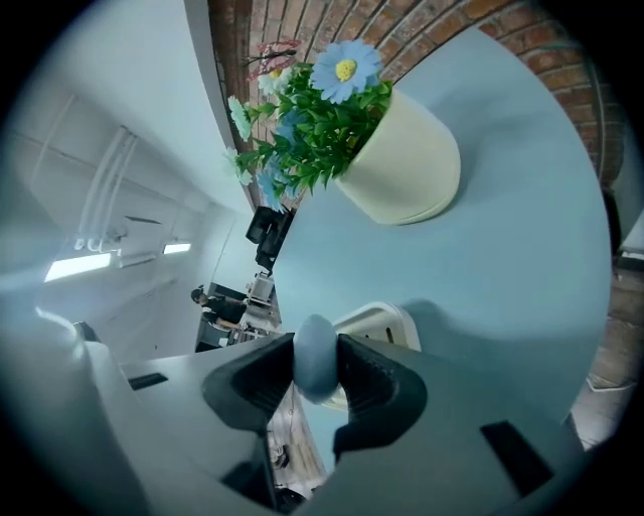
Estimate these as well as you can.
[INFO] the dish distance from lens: 0.102 m
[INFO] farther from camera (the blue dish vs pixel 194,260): not in the image
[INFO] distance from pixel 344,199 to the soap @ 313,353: 0.306 m
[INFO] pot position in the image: 403,166
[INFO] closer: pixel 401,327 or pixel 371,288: pixel 401,327
